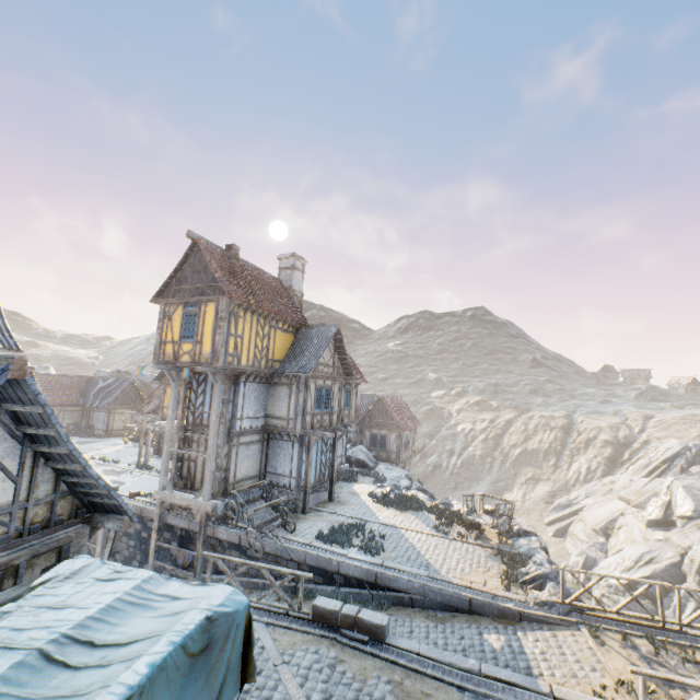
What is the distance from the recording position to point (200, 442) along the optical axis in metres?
17.1

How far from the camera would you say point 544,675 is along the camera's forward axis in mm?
8477

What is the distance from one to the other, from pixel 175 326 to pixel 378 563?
13.2 m

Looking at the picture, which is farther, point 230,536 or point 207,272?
point 207,272

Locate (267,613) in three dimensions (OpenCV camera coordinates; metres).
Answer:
(-2.28, 7.26, 9.66)

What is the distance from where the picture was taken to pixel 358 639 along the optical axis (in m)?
8.84

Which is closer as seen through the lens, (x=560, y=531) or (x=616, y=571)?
(x=616, y=571)

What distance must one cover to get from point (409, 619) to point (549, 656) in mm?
3945

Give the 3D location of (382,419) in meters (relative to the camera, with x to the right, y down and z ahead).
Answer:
(3.00, 6.47, 32.59)

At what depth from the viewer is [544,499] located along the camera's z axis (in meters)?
44.8

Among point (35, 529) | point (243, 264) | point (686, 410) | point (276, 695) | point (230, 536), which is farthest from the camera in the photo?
point (686, 410)

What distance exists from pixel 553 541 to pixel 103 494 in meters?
44.1

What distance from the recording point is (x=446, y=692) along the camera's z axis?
7.53m

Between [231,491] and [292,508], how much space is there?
12.4 feet

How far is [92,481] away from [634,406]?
8983cm

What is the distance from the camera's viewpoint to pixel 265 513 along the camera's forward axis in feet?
50.5

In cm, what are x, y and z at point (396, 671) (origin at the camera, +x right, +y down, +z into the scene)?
(107, 737, 803)

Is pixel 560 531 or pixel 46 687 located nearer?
pixel 46 687

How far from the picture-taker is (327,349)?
2002 cm

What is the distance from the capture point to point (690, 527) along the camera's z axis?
27.1 meters

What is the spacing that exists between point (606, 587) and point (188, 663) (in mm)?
32040

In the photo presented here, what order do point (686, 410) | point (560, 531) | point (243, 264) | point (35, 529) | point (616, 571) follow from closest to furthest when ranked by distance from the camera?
1. point (35, 529)
2. point (243, 264)
3. point (616, 571)
4. point (560, 531)
5. point (686, 410)

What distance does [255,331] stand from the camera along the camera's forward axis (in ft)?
55.8
